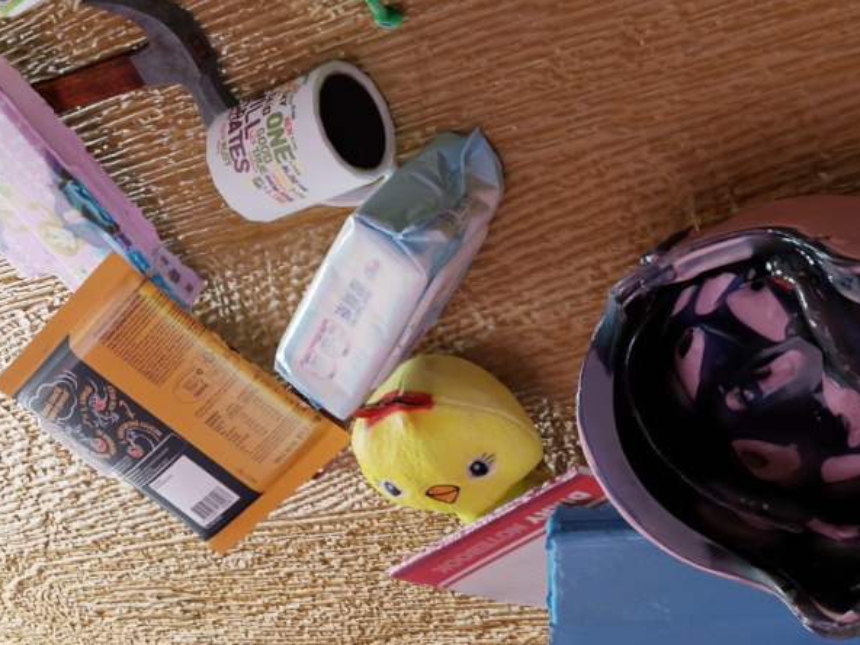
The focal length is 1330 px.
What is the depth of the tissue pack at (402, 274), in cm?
82.1
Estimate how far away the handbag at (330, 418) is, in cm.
100.8
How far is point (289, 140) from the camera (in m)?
0.79
